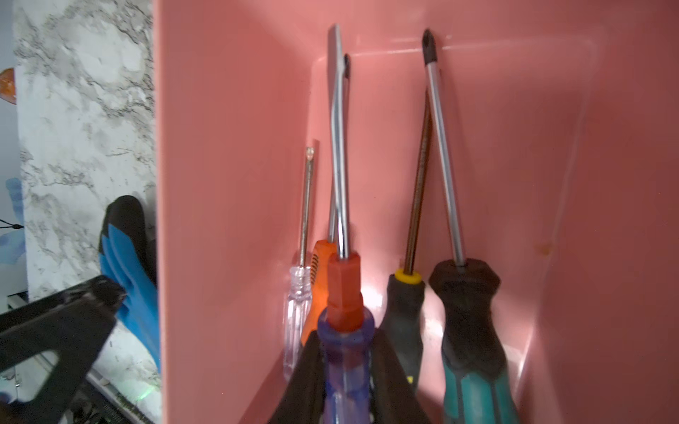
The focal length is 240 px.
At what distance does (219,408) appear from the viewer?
12.8 centimetres

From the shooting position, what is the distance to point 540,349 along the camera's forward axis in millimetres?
113

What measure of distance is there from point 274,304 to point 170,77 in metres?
0.122

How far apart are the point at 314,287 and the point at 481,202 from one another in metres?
0.098

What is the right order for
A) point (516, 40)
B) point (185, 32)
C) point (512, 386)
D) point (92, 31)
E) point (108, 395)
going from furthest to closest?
point (108, 395)
point (92, 31)
point (512, 386)
point (516, 40)
point (185, 32)

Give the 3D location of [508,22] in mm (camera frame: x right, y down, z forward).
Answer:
(70, -73, 99)

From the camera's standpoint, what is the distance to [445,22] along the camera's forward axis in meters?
0.104

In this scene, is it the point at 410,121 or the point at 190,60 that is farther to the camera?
the point at 410,121

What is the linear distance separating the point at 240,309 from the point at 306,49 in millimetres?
135

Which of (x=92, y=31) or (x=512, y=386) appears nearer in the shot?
(x=512, y=386)

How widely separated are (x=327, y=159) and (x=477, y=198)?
0.273ft

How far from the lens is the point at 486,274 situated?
105mm

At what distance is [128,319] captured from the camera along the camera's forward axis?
205mm

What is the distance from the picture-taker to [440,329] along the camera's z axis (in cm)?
13.3

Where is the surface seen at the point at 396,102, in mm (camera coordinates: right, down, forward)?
(30, -53, 124)

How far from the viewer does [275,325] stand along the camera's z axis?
15.7cm

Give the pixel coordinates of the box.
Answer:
(239, 147)

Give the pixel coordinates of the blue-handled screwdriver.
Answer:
(344, 293)

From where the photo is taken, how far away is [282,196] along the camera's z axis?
0.138 metres
